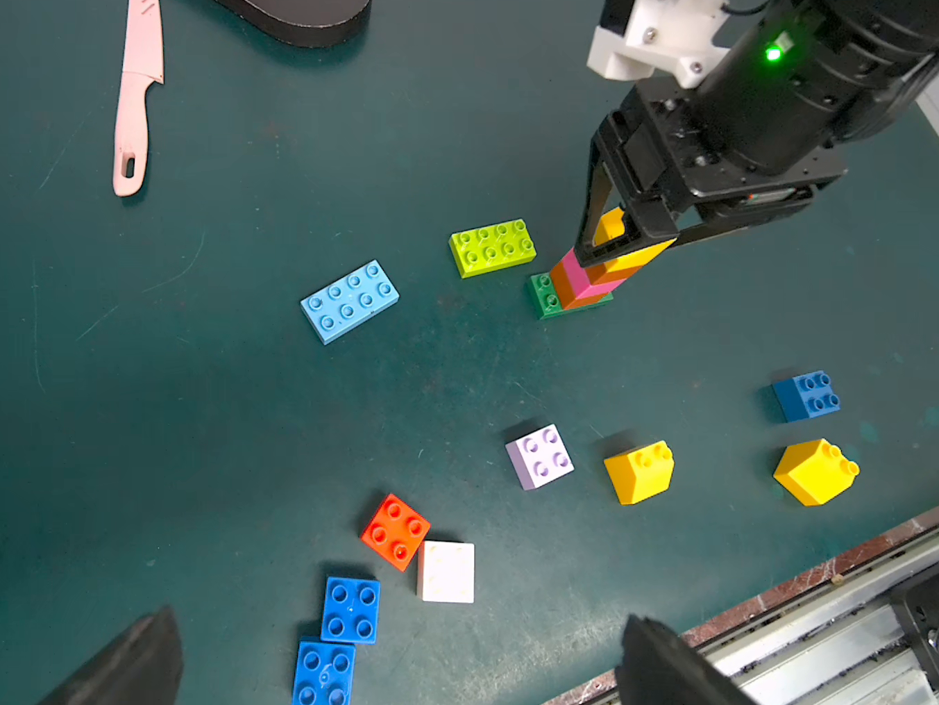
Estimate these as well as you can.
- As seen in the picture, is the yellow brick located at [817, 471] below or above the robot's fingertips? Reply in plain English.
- The yellow brick located at [817, 471] appears above the robot's fingertips in the picture.
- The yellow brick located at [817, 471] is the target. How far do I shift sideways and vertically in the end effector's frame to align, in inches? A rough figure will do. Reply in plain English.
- To line the gripper up with the yellow brick located at [817, 471] in its own frame, it should move 12 in right and 5 in down.
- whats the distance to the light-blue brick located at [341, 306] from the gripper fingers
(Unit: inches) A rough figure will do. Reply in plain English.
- The straight-line distance between the gripper tips and the light-blue brick located at [341, 306] is 10 in.
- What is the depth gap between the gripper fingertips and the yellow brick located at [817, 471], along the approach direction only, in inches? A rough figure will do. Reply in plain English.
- The remaining forward travel before the fingers are even with the yellow brick located at [817, 471] is 8 in.
